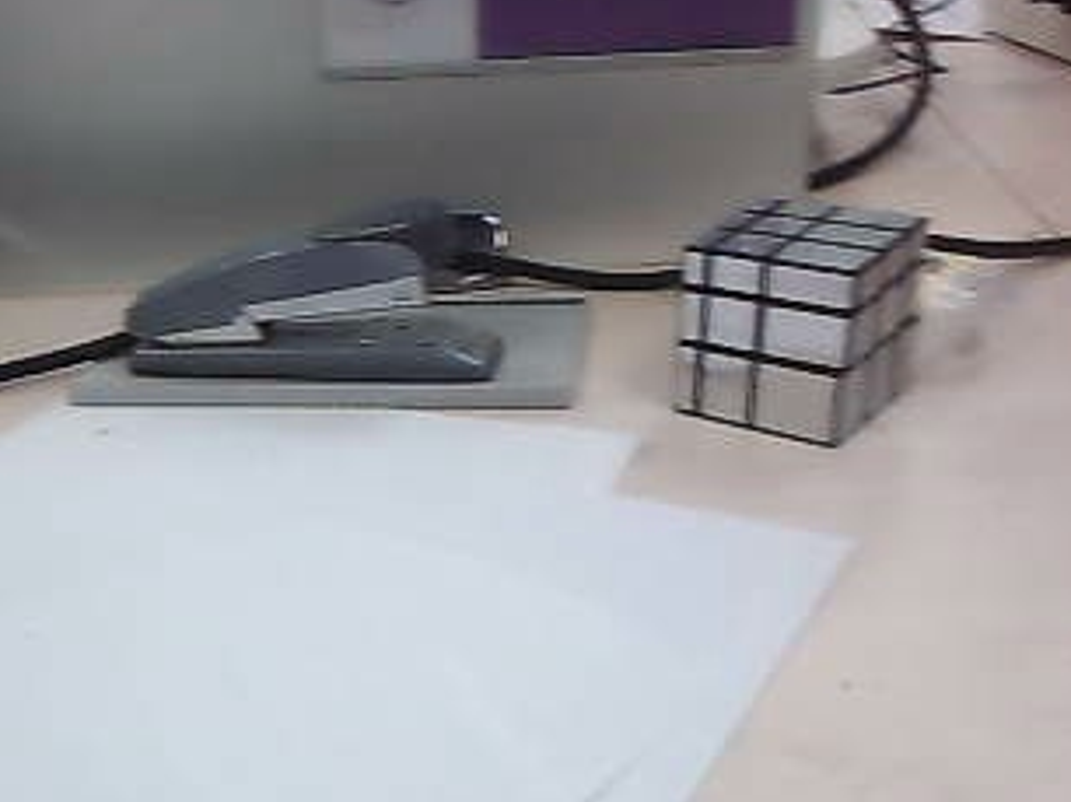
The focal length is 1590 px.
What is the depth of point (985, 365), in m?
0.55
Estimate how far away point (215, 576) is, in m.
0.46
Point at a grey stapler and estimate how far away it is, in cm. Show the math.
Location: (288, 309)
Opposite edges: (135, 306), (432, 314)
Span in the image = √((432 - 135)² + (314 - 306)²) = 297 px
Actual span ≈ 10.9 cm
Depth = focal length · actual span / span in the image = 1590 · 10.9 / 297 = 58.4 cm
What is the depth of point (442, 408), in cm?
54.8
